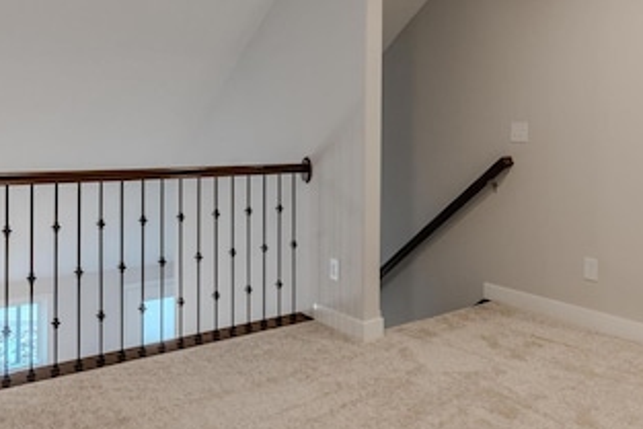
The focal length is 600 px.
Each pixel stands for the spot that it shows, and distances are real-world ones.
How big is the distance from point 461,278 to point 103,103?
287 centimetres

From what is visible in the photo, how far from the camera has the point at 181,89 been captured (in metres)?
4.64

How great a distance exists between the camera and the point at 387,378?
110 inches

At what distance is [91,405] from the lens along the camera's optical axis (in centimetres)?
263

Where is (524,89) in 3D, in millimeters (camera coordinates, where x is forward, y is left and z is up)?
(3595, -1269, 781)

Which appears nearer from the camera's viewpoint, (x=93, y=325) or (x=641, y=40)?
(x=641, y=40)

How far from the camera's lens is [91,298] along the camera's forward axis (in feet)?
24.5

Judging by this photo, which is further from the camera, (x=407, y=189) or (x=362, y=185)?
(x=407, y=189)

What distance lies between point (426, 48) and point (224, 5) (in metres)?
1.46

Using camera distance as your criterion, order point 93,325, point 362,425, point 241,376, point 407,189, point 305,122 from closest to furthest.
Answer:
point 362,425 < point 241,376 < point 305,122 < point 407,189 < point 93,325

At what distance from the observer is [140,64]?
14.0 feet

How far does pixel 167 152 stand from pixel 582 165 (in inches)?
135

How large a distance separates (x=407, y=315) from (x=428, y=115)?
160 cm

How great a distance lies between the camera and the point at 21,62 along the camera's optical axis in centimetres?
389

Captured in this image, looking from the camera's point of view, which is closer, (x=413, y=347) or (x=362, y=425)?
(x=362, y=425)

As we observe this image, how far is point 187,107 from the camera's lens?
4872mm

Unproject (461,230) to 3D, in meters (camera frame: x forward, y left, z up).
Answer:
(4.17, -0.98, -0.10)

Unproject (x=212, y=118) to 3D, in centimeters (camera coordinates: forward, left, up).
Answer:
(497, 88, 81)

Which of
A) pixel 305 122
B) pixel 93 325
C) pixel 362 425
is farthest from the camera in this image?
pixel 93 325

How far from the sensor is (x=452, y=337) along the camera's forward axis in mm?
3294

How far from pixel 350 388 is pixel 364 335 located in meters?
0.62

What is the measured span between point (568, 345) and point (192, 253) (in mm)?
3585

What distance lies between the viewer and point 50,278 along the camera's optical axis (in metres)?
7.04
